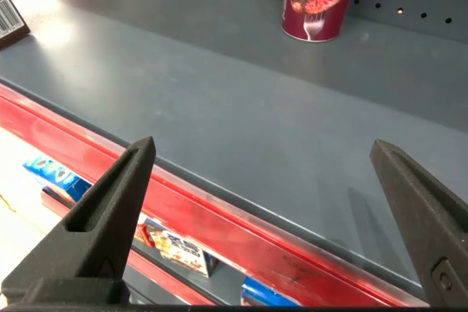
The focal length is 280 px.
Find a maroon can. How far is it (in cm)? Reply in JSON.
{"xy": [312, 16], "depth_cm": 27.6}
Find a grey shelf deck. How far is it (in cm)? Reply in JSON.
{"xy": [264, 108], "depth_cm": 22.4}
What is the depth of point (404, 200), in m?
0.10
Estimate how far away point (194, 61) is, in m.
0.26
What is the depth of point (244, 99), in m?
0.23
